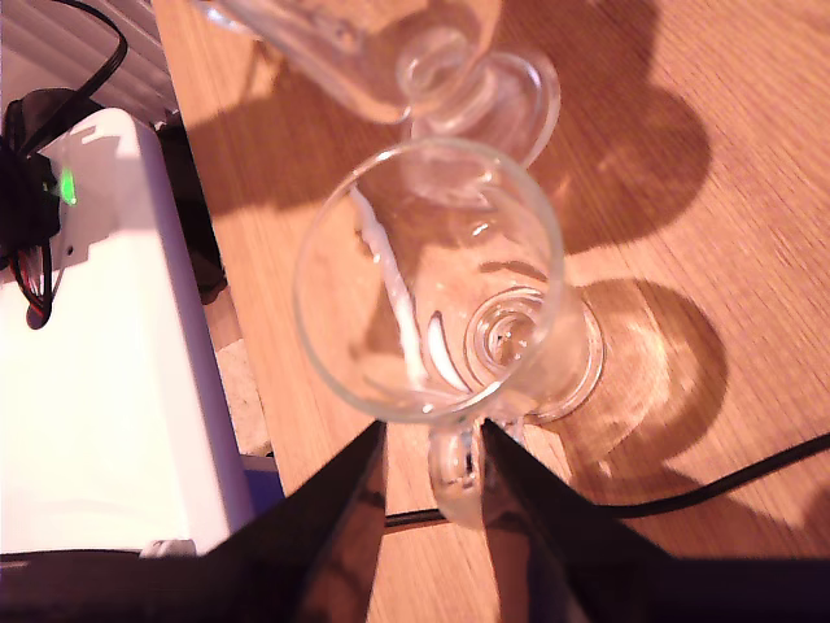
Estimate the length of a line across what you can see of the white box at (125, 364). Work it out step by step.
True span ≈ 24.2 cm
Opposite edges: (124, 112), (127, 549)
Span in pixels = √((127 - 124)² + (549 - 112)²) = 437 px
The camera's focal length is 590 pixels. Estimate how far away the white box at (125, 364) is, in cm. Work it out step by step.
Distance from the camera = focal length · true span / span in pixels = 590 · 24.2 / 437 = 32.7 cm
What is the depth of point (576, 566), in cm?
7.5
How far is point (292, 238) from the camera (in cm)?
28.2
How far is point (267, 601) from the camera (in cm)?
6.2
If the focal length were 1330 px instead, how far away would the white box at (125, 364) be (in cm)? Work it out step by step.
Distance from the camera = focal length · true span / span in pixels = 1330 · 24.2 / 437 = 73.7 cm
